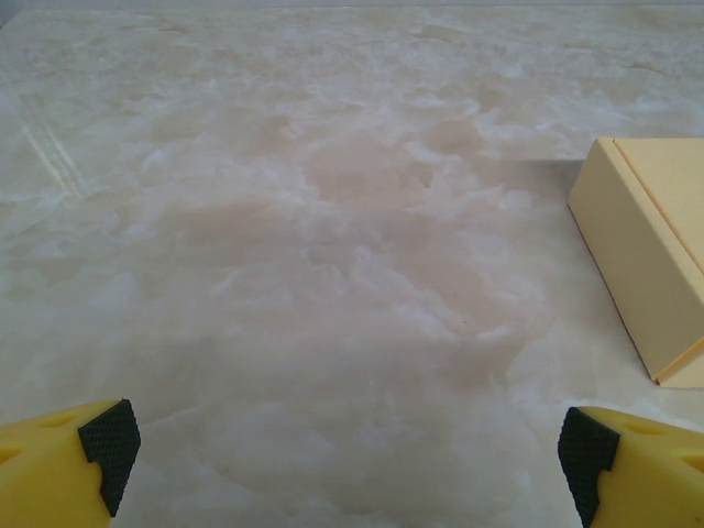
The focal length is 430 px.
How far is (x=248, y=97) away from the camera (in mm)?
291

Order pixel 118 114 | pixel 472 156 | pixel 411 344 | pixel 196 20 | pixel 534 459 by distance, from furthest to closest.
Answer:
1. pixel 196 20
2. pixel 118 114
3. pixel 472 156
4. pixel 411 344
5. pixel 534 459

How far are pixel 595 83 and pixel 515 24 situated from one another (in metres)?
0.100

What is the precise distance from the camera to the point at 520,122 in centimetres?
27.3

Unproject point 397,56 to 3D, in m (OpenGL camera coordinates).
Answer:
(0.040, 0.160, -0.327)

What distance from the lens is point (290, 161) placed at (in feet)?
0.818

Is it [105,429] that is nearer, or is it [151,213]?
[105,429]

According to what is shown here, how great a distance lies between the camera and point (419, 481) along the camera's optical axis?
5.67 inches

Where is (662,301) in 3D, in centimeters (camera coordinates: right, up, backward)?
(11.7, -1.3, -15.7)

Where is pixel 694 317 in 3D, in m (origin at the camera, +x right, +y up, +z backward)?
(0.116, -0.017, -0.142)

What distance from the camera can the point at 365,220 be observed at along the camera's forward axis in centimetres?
22.0

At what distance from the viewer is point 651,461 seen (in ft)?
0.222

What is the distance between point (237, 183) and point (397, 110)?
11.7 centimetres

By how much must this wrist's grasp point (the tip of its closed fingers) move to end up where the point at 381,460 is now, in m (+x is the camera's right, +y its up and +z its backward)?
(0.012, -0.032, -0.054)

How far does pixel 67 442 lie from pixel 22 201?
0.210m

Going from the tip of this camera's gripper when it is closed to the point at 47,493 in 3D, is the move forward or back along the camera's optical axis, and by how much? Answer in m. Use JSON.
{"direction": "back", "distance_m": 0.025}

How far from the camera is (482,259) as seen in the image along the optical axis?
20.4 cm

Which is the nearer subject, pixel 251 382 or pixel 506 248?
pixel 251 382

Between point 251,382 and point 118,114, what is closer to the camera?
point 251,382

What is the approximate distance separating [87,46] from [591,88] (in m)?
0.381

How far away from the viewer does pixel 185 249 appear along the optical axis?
208 millimetres

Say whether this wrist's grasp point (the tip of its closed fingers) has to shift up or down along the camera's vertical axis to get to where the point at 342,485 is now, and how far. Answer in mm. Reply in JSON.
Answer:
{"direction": "down", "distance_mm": 38}

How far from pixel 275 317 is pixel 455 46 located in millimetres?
273

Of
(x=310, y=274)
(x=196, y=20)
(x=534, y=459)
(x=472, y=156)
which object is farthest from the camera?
(x=196, y=20)

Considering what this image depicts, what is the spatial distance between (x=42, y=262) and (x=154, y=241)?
2.04 inches

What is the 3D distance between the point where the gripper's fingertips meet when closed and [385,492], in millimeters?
64

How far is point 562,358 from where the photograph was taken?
6.77 inches
